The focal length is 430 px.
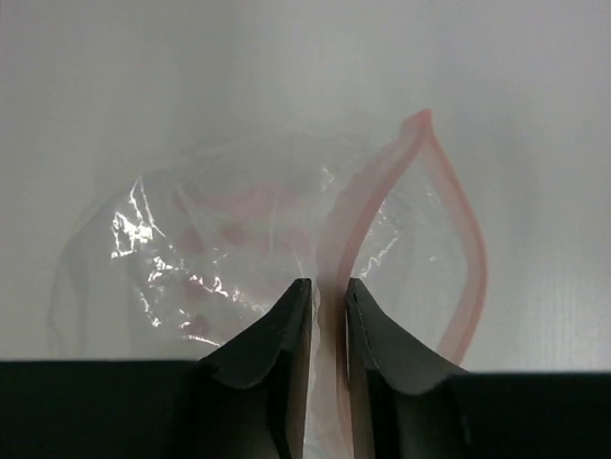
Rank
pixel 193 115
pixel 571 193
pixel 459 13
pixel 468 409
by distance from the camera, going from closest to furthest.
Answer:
pixel 468 409 < pixel 571 193 < pixel 459 13 < pixel 193 115

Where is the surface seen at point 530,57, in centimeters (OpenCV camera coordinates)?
(17.6, -13.5, 32.6)

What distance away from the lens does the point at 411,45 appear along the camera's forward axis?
35.0 cm

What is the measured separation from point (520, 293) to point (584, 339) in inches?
2.14

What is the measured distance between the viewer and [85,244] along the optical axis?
0.413m

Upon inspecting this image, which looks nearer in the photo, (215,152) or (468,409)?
(468,409)

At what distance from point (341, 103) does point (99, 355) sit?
318 millimetres

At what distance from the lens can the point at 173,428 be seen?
0.107 feet

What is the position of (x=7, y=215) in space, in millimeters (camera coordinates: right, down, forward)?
(-300, -14, 439)

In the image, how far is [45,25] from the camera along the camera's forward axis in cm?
44.6

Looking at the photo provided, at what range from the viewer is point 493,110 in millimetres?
330

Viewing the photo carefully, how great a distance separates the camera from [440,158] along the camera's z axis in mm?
337

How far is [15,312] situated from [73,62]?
0.253 metres

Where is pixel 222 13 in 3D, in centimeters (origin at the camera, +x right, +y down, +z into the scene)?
(-7.6, -19.8, 39.6)

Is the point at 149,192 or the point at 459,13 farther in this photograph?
the point at 149,192

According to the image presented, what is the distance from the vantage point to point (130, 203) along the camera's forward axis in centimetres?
40.4

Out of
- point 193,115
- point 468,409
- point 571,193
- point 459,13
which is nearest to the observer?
point 468,409

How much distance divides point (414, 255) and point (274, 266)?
0.384 ft

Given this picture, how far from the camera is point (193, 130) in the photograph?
0.394 meters

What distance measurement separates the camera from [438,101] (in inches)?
13.43

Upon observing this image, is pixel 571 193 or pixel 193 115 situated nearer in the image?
pixel 571 193

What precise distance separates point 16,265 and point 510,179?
1.520 feet

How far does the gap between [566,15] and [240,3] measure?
0.900 ft
